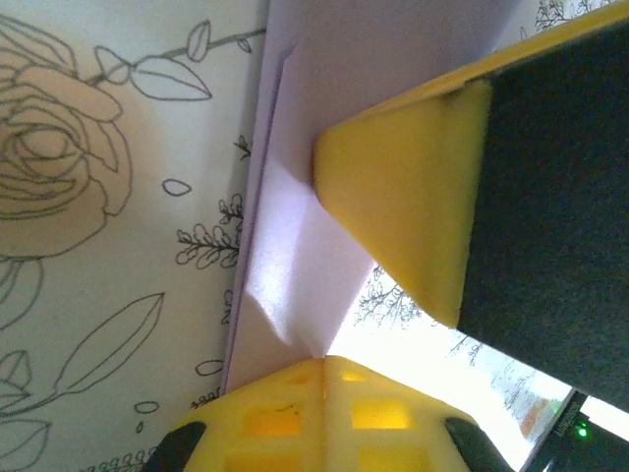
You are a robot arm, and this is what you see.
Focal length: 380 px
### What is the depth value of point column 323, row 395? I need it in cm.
7.2 cm

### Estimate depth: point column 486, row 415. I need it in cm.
20.7 cm

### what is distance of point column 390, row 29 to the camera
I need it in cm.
8.4 cm

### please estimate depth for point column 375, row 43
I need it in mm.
83 mm

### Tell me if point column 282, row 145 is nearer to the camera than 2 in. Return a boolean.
False

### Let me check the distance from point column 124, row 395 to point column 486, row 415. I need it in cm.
20.1 cm

